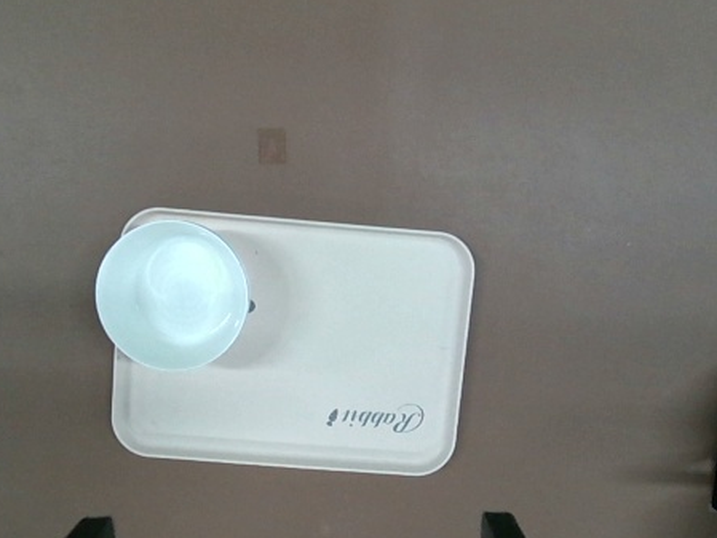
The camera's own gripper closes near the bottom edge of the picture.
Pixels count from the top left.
Query: fingertips to the tray @ x=340, y=377, forward component along the tool axis only? Roughly is fine. Write numbers in words.
Result: three hundred ninety-one millimetres
Query: Operator check: the tray @ x=340, y=377 left or right of TCP?
Result: right
